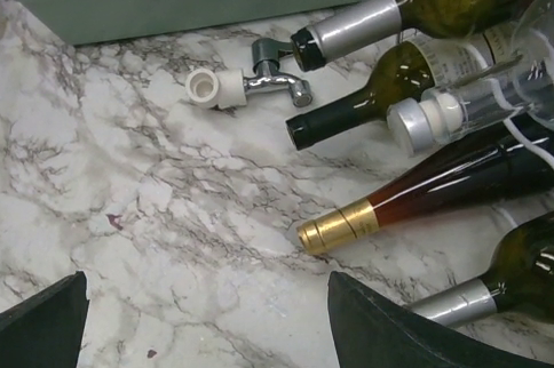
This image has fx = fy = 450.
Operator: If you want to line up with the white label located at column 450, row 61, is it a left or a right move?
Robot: right
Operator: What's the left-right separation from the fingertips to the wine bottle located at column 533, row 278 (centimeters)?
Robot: right: 21.3
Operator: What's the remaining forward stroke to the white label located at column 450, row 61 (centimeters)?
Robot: 23.6
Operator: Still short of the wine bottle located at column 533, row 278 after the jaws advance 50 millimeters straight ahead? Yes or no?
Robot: Yes
